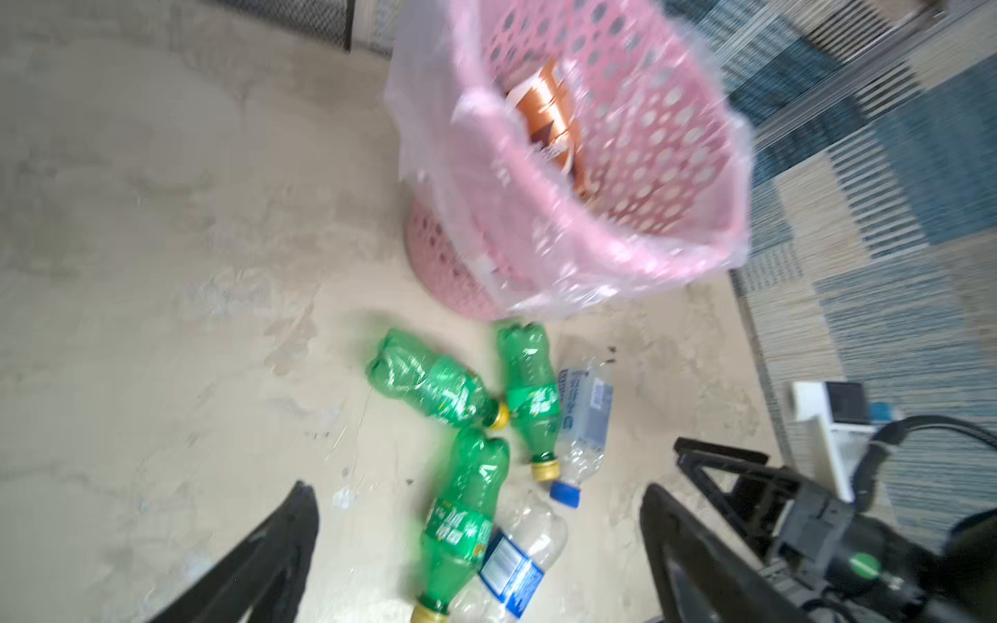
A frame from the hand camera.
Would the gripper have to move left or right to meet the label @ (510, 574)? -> Right, as far as I can tell.
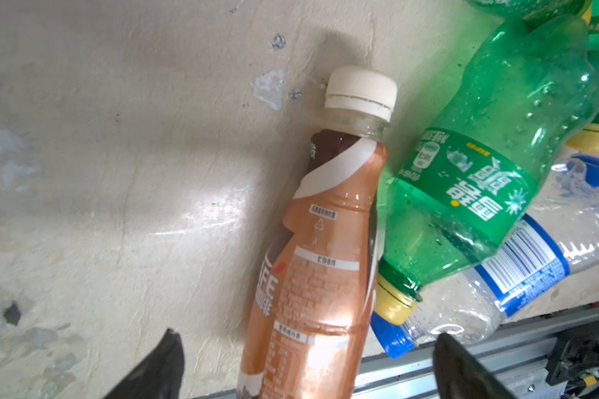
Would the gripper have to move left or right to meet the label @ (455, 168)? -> Right, as far as I can tell.
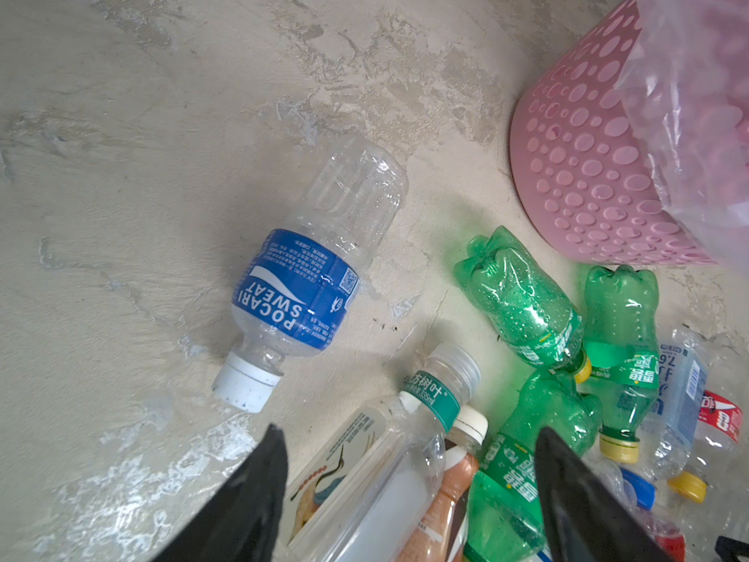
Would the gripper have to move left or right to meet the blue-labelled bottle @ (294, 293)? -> Left, as far as I can tell.
